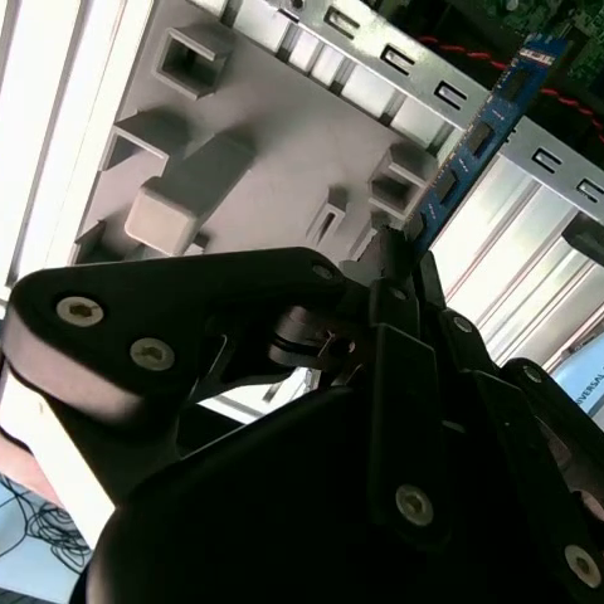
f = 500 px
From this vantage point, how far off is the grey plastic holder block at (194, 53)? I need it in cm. The camera is 30.7 cm from the grey plastic holder block at (194, 53).
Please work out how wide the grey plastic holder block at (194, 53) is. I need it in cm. Just about 3.9 cm.
